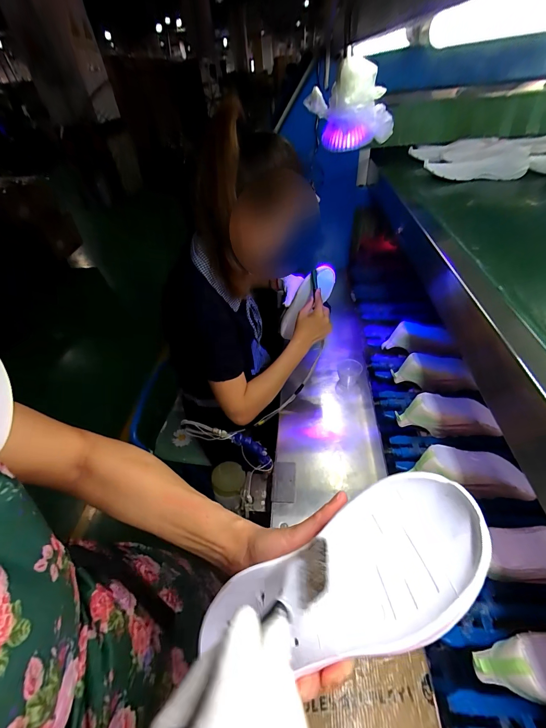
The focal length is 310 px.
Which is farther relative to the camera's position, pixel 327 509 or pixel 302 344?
pixel 302 344

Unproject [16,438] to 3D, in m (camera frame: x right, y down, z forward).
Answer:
(-0.231, 0.067, 0.278)

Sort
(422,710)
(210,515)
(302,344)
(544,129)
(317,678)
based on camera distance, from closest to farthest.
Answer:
(317,678) < (210,515) < (422,710) < (302,344) < (544,129)

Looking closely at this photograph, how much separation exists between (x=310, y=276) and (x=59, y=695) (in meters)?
0.76

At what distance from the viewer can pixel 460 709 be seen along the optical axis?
42.2cm

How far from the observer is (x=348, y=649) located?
0.20 m

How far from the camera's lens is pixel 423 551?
0.699 feet

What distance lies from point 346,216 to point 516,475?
0.97 metres

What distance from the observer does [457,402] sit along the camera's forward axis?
2.289 feet

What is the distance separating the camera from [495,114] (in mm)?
954

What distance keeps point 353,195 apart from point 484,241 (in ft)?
1.55

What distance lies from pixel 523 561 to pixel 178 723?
548 millimetres

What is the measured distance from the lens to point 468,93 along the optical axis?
888 millimetres

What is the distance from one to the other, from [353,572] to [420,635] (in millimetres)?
53

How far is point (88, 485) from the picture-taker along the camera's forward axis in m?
0.33

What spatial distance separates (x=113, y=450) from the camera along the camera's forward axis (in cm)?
34.3

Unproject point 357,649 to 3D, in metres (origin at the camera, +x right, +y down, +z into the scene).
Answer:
(0.056, 0.188, 0.202)

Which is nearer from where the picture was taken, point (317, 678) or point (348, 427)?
point (317, 678)

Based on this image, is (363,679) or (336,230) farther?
(336,230)

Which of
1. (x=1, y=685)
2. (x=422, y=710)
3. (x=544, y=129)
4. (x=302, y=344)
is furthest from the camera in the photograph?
(x=544, y=129)

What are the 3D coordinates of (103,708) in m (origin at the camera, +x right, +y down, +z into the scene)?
(-0.133, 0.272, 0.243)

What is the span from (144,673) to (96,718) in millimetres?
58

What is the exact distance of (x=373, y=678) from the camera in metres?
0.42
